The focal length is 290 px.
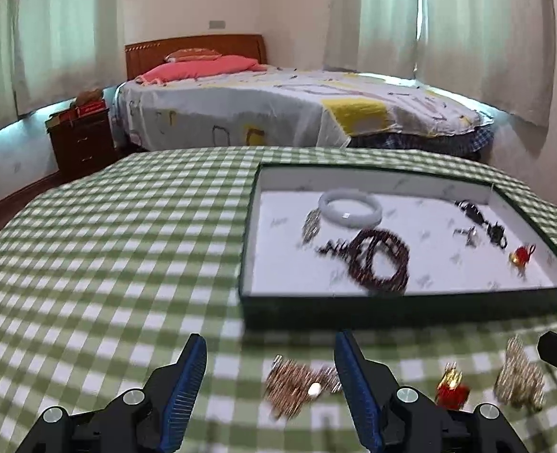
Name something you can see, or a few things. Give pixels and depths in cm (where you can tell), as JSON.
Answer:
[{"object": "rose-gold chain", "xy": [295, 384]}, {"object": "dark red bead string", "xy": [379, 260]}, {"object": "wooden nightstand", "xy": [83, 142], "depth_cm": 164.5}, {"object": "red-gold charm", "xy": [522, 255]}, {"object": "dark green tray", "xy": [405, 307], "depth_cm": 16.6}, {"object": "green-white checked cloth", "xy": [76, 281], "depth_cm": 21.8}]

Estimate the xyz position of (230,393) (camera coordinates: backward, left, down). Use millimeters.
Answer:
(-143, 27, 93)

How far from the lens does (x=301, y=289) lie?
0.213m

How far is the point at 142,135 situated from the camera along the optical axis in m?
1.552

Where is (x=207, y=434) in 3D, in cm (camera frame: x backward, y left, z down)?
(-12.1, 3.7, 10.7)

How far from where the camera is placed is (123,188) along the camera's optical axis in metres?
0.380

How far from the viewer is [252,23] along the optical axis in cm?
243.8

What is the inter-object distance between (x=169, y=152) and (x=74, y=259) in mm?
387

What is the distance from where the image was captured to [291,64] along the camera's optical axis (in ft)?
7.984

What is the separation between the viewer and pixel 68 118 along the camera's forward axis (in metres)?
1.517

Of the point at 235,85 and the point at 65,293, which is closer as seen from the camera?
the point at 65,293

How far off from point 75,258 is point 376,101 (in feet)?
2.366

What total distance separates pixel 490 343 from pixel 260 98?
0.714 meters

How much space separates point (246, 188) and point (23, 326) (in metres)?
0.292

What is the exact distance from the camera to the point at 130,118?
1.649m

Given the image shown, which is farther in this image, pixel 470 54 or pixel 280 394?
pixel 470 54

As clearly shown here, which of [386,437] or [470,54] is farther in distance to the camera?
[470,54]

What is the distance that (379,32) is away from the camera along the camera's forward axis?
1.585 meters
